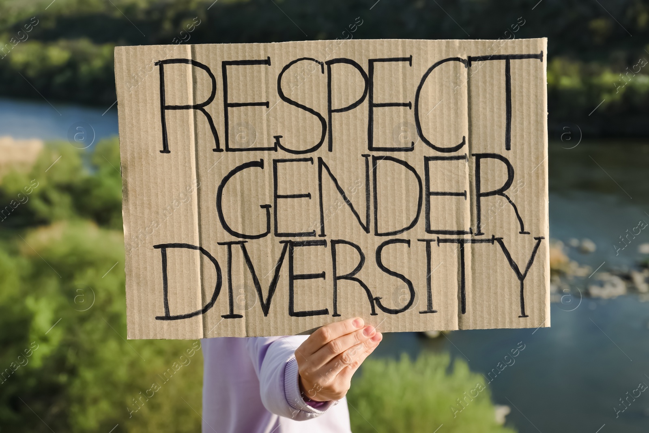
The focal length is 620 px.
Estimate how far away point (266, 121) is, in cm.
80.7
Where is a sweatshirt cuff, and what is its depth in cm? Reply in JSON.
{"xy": [297, 394], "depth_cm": 81.8}
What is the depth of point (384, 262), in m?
0.82
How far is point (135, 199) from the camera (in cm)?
80.3
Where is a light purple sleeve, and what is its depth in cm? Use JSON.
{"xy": [282, 377], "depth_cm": 84.3}
